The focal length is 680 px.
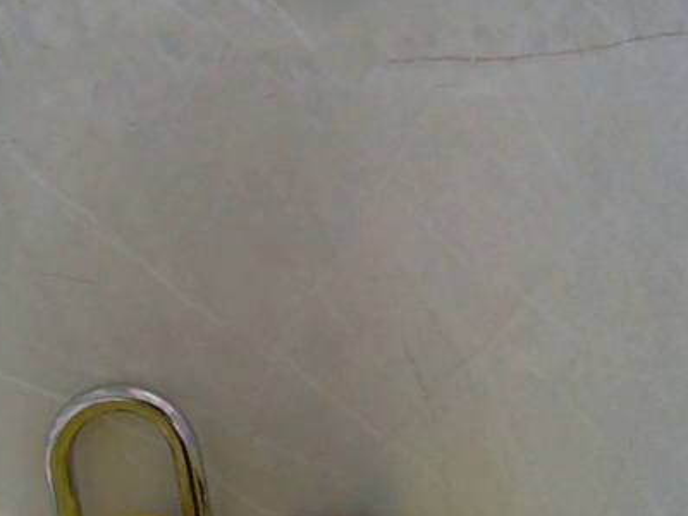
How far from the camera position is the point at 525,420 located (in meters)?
0.094

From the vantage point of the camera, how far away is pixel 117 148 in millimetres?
81

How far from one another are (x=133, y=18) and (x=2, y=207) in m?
0.028

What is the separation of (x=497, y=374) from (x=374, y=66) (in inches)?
1.69

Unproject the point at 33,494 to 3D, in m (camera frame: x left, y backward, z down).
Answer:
(0.041, -0.085, 0.032)

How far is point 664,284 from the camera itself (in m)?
0.094

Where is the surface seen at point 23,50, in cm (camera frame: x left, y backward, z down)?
(3.8, -7.7, -2.5)

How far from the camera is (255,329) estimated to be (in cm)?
8.6

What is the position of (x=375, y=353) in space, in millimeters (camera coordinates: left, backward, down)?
(-4, -89, 13)

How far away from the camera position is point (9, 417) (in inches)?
3.26

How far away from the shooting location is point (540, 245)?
0.090 metres

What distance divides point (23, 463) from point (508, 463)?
2.59 inches

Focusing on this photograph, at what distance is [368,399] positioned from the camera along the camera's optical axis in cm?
9.0

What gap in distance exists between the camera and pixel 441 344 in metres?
0.090

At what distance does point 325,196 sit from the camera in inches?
3.36

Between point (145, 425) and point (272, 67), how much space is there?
48 mm

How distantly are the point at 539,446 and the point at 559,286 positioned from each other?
0.073 ft

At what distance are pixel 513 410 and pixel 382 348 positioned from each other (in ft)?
0.066
